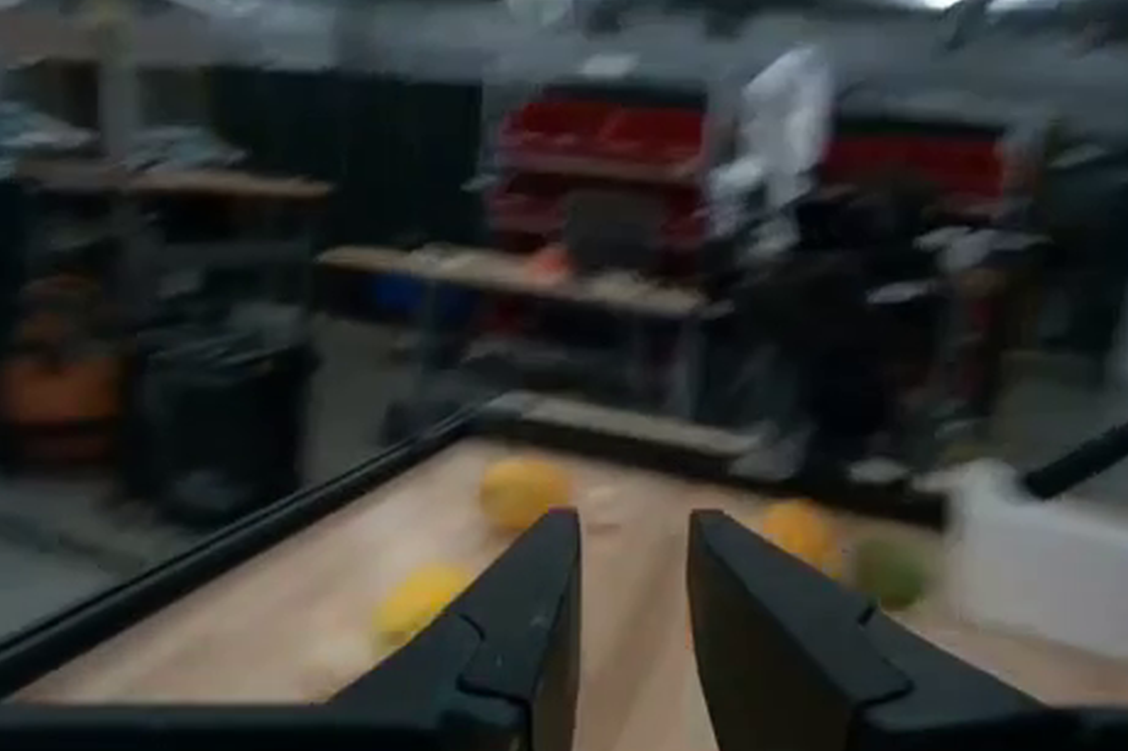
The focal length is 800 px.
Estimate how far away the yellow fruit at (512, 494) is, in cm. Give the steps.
Actual size ≈ 6.8 cm
Opposite edges: (483, 509), (561, 470)
Size in pixels = √((561 − 483)² + (509 − 470)²) = 87 px
Distance = focal length × actual size / size in pixels = 800 × 6.8 / 87 = 62.5 cm
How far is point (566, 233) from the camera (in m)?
3.356
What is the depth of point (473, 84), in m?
3.946
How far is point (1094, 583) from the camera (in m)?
0.502
